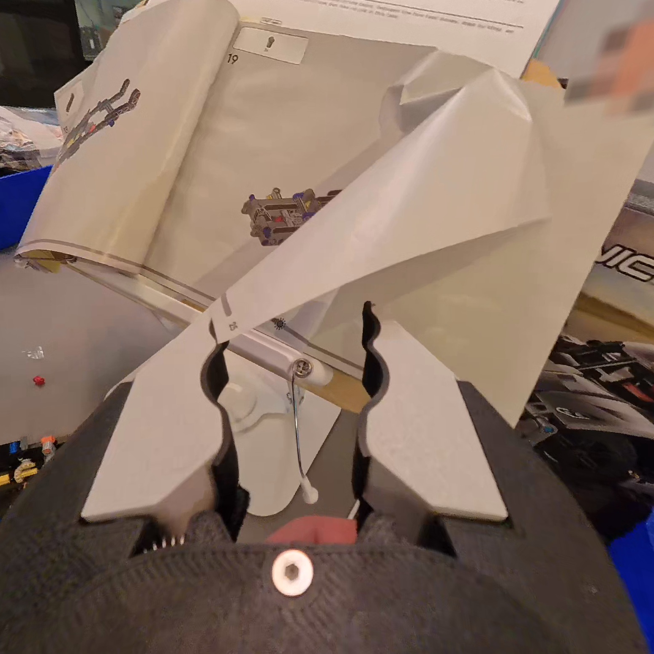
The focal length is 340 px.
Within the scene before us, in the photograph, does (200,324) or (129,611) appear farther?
(200,324)

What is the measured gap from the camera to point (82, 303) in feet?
1.44

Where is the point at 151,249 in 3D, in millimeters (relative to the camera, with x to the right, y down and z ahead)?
(-125, -54, 231)

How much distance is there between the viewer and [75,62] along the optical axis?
1055mm

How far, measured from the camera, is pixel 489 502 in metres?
0.07

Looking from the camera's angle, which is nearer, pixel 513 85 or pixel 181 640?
pixel 181 640

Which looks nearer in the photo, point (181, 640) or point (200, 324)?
point (181, 640)

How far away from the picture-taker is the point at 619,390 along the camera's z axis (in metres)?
0.28

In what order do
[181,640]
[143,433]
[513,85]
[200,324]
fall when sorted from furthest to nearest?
[513,85], [200,324], [143,433], [181,640]

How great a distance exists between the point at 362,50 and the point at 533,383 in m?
0.23

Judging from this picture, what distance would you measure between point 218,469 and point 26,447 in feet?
1.14

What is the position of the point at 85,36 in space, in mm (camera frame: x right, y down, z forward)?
(-2840, -3375, 3843)

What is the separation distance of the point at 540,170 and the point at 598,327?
5.45 inches

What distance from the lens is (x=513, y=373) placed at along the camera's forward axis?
0.616 feet

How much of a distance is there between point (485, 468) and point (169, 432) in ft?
0.22

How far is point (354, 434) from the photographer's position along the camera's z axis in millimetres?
373

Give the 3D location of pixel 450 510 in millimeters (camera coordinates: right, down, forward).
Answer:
(22, 34, 63)

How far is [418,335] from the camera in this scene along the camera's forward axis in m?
0.20

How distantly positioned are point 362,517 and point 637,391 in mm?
235

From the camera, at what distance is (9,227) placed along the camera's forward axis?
48.2 cm

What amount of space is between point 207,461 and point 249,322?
0.05 meters

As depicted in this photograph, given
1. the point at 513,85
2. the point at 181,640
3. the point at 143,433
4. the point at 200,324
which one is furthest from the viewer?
the point at 513,85

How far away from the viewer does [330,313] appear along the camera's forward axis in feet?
0.68
